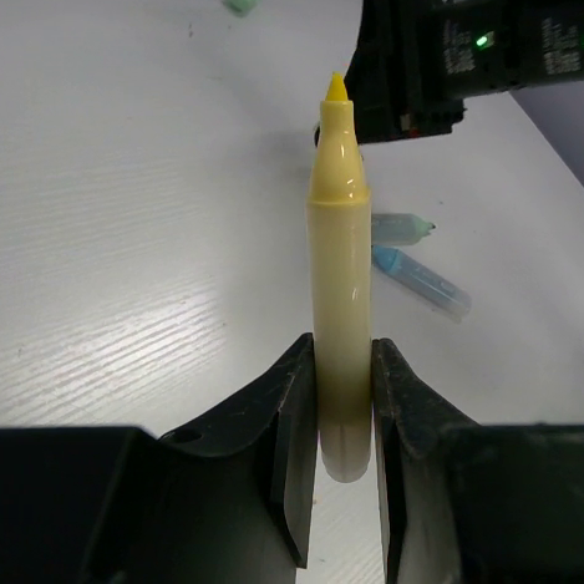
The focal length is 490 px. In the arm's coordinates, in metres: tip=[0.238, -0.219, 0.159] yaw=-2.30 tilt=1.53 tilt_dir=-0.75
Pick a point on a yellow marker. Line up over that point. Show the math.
Yellow marker: pixel (339, 198)
Spot straight below the gripper: (215, 471)
Error right in the image: about -0.028 m (as if seen from straight overhead; perspective puts the point's pixel right of the landing spot)
Error up in the image: about 0.002 m
Image right, in the arm's axes = (cos(yaw), sin(yaw)) = (cos(-2.30), sin(-2.30)) = (-0.666, -0.746)
Image up, in the arm's axes = (-sin(yaw), cos(yaw)) = (0.746, -0.666)
Move = error right * image right + error up * image up = -0.028 * (-0.666, -0.746) + 0.002 * (0.746, -0.666) = (0.020, 0.020) m
Goal = tip + move = (0.238, -0.219) + (0.020, 0.020) = (0.258, -0.199) m
Length of the move = sqrt(0.020^2 + 0.020^2) = 0.028 m
Lined up before moving (within 0.02 m)? 0.028 >= 0.02, so no
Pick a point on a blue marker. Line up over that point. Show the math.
Blue marker: pixel (394, 263)
Spot straight below the gripper: (215, 471)
Error right in the image: about 0.107 m
Error up in the image: about 0.172 m
Image right, in the arm's axes = (cos(yaw), sin(yaw)) = (cos(-2.30), sin(-2.30)) = (-0.666, -0.746)
Image up, in the arm's axes = (-sin(yaw), cos(yaw)) = (0.746, -0.666)
Move = error right * image right + error up * image up = 0.107 * (-0.666, -0.746) + 0.172 * (0.746, -0.666) = (0.057, -0.194) m
Goal = tip + move = (0.238, -0.219) + (0.057, -0.194) = (0.295, -0.413) m
Length of the move = sqrt(0.057^2 + (-0.194)^2) = 0.202 m
Lined up before moving (within 0.02 m)? 0.202 >= 0.02, so no
